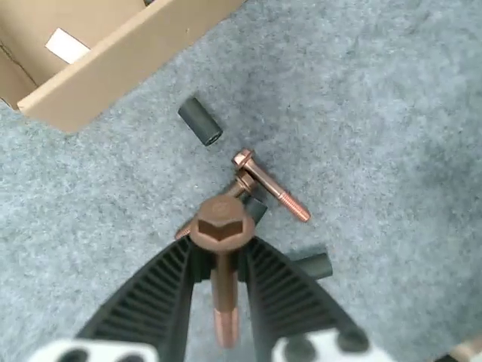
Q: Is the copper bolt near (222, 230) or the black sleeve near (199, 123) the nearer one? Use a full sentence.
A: Out of the copper bolt near (222, 230) and the black sleeve near (199, 123), closest to the camera is the copper bolt.
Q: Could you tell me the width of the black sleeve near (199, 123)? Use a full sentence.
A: To grasp the black sleeve near (199, 123), the gripper must open about 0.7 inches.
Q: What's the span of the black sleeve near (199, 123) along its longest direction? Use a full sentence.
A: The physical length of the black sleeve near (199, 123) comes to roughly 1.4 inches.
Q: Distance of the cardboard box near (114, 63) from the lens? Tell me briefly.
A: The depth of the cardboard box near (114, 63) is 8.6 inches.
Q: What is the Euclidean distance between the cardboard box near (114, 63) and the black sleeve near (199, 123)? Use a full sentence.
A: The cardboard box near (114, 63) and the black sleeve near (199, 123) are 2.7 inches apart.
